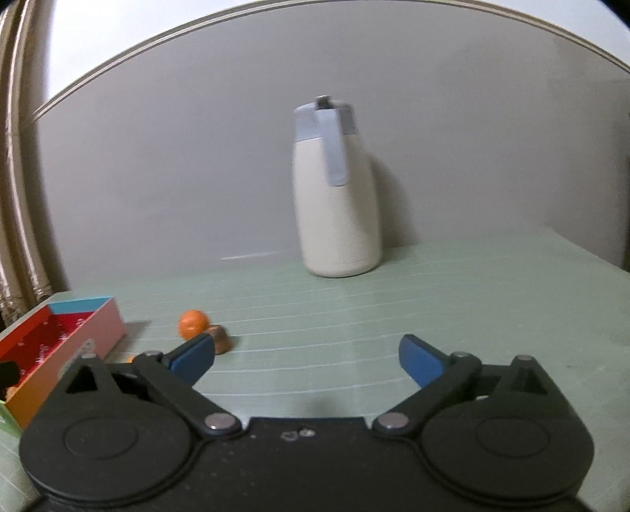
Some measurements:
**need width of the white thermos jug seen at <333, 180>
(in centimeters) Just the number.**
12.4

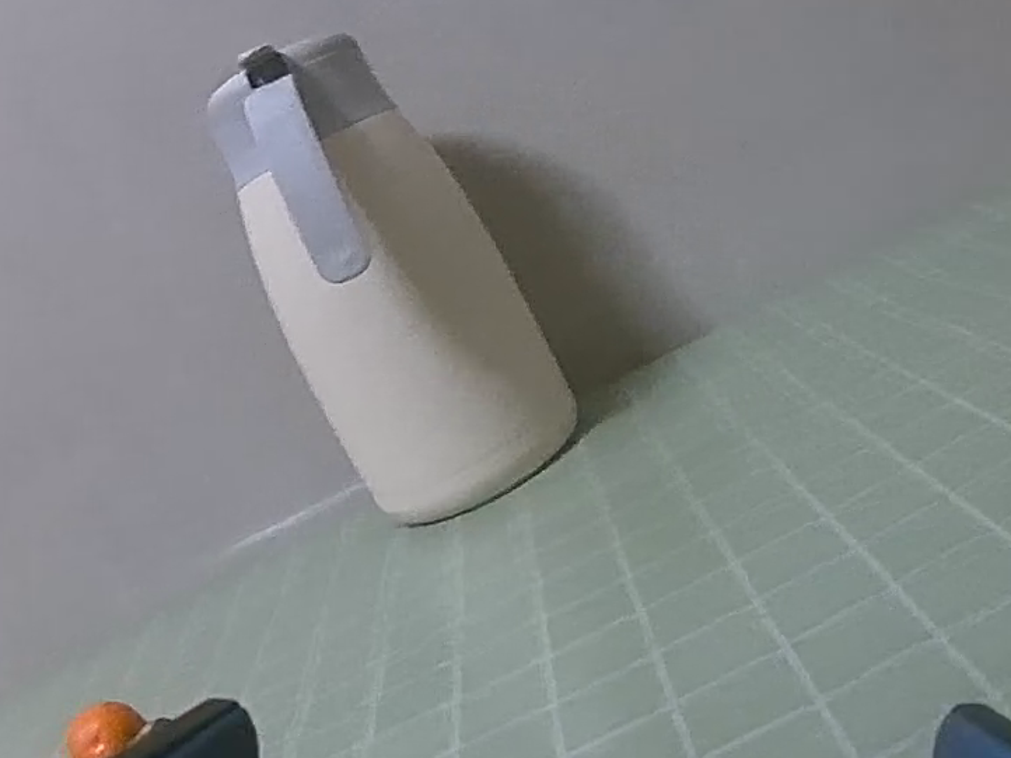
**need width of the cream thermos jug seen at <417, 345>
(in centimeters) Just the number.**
12.1

